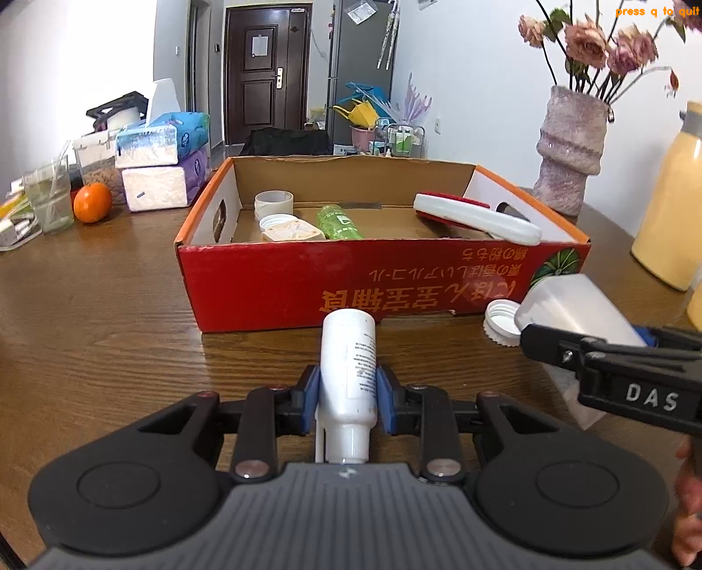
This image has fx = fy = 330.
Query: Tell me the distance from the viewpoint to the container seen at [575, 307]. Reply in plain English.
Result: Depth: 14.7 cm.
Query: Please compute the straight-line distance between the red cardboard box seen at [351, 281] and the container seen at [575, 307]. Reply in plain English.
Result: ~13.6 cm
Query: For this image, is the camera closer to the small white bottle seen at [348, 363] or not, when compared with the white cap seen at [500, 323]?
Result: Yes
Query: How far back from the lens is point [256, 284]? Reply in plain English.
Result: I'd say 19.5 cm.
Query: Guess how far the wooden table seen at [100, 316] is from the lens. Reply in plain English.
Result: That's 21.7 cm.
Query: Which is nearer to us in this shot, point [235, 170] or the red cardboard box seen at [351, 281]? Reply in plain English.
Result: The red cardboard box seen at [351, 281], I think.
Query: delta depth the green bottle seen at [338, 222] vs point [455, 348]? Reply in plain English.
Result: My estimate is 7.5 cm.
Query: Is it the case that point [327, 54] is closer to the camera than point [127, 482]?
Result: No
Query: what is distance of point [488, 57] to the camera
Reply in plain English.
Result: Close to 108.0 cm.
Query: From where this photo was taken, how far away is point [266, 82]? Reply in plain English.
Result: 374.5 cm, roughly.
